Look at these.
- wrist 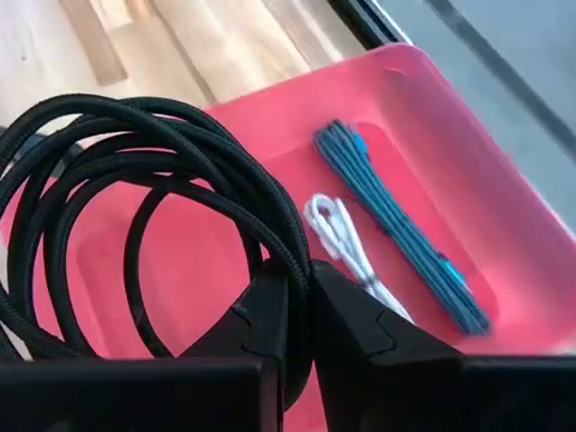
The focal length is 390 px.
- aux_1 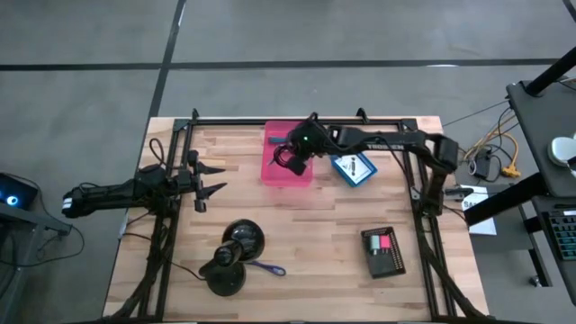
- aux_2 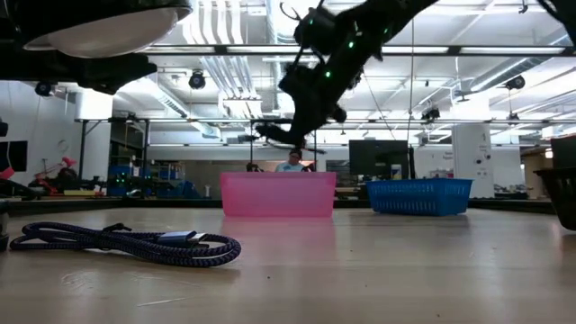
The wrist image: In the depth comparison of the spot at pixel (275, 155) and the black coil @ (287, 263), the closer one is the black coil @ (287, 263).
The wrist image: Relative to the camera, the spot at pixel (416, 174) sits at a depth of 28 centimeters.
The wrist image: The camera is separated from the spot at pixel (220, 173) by 10 centimeters.
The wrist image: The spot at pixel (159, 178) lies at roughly 11 centimeters from the camera.
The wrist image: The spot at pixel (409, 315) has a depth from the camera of 23 centimeters.
